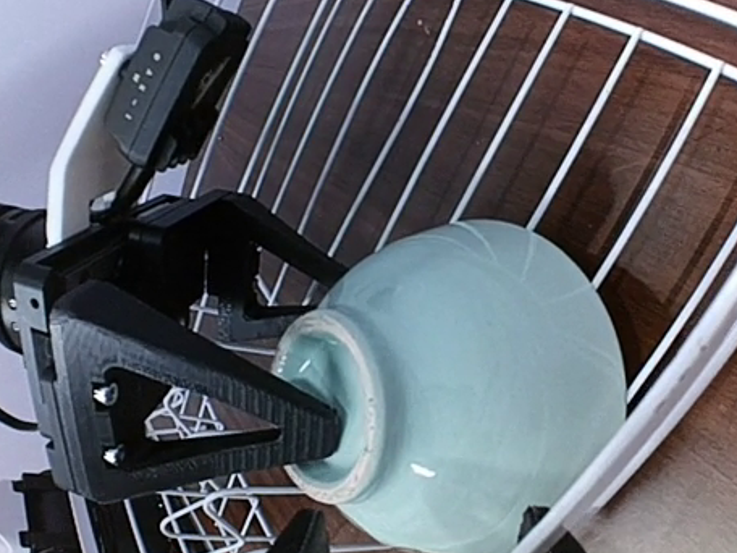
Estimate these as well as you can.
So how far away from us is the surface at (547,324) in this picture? 13.2 cm.
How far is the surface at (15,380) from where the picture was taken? 52.1 cm.
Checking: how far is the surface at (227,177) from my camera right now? 42.1 cm.
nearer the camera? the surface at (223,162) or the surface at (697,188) The surface at (697,188).
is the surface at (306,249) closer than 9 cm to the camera No.
